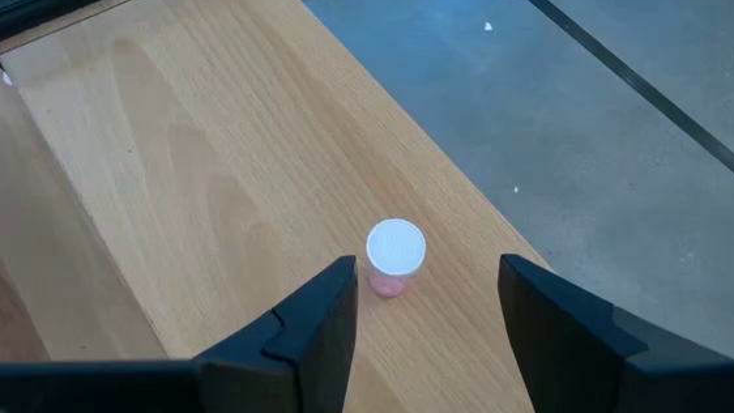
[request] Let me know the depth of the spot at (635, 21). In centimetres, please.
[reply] 164.3
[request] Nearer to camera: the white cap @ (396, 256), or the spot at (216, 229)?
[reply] white cap @ (396, 256)
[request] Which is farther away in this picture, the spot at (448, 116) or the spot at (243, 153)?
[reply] spot at (448, 116)
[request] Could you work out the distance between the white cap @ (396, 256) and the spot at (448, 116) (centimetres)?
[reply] 134.2
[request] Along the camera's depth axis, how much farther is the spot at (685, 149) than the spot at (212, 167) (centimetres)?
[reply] 113.7
